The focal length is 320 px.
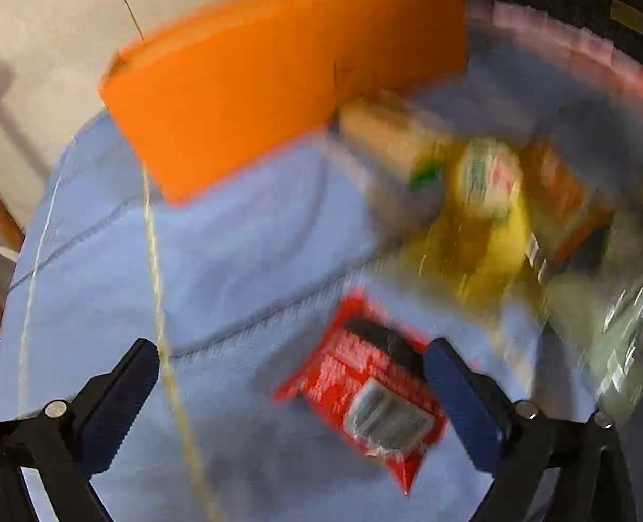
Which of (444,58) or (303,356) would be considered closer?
(303,356)

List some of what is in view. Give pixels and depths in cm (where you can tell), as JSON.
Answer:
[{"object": "blue cloth", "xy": [189, 275], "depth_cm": 20.1}, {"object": "red snack packet", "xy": [362, 404]}, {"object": "beige tiled wall", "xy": [7, 12]}, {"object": "orange box", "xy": [283, 71], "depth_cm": 20.2}]

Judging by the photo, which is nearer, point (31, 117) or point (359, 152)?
point (359, 152)

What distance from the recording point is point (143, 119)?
0.572ft

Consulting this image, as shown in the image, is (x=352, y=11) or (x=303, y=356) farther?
(x=352, y=11)

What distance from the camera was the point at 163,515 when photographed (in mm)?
114

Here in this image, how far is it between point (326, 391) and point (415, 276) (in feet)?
0.27

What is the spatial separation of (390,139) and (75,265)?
0.29 meters

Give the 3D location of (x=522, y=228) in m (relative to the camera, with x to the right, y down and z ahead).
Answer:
(0.109, -0.016, 0.148)

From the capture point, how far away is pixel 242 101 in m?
0.20

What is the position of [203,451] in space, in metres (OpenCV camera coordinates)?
(-0.058, 0.098, 0.136)

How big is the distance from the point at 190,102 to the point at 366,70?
0.15 m

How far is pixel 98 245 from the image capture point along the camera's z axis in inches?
9.28

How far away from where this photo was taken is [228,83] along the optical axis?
0.618ft

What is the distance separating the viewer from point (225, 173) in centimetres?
24.4

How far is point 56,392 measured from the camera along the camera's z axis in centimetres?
16.0

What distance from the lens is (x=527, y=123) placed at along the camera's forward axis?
0.23 meters

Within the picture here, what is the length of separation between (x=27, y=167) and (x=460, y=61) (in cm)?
71.8
